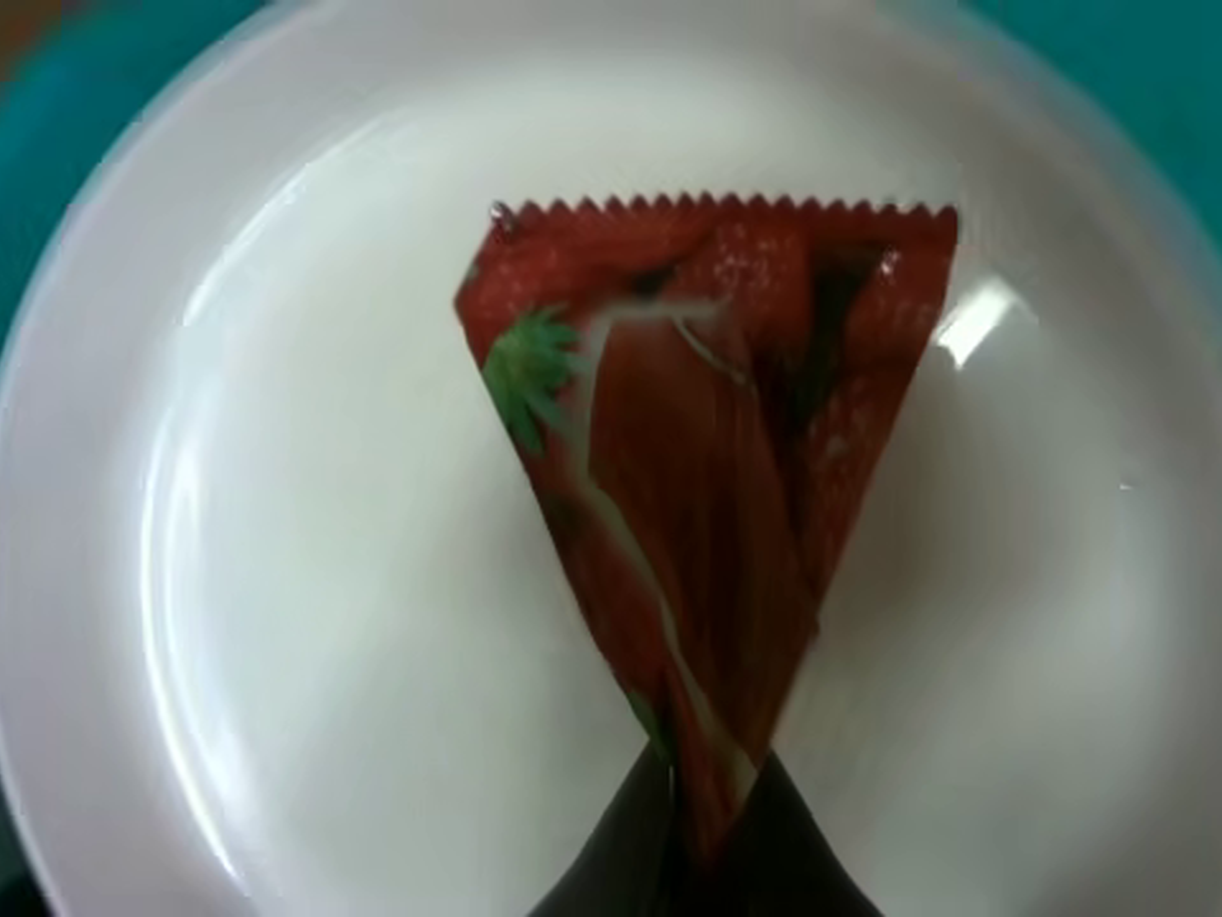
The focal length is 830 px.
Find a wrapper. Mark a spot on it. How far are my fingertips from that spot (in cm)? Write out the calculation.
Where the fingertips would meet: pixel (704, 759), depth ≈ 9.5 cm
Wrapper: pixel (698, 329), depth ≈ 10.7 cm
Ahead = object depth − fingertip depth = 10.7 − 9.5 = 1.2 cm
Right of the fingertips ≈ -0.1 cm
Down from the fingertips ≈ -5.1 cm
Distance = √(ahead² + right² + down²) = √(1.2² + (-0.1)² + (-5.1)²) = 5.2 cm
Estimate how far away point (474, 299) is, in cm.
12.2
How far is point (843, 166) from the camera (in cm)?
12.0
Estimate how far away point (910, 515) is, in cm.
12.3
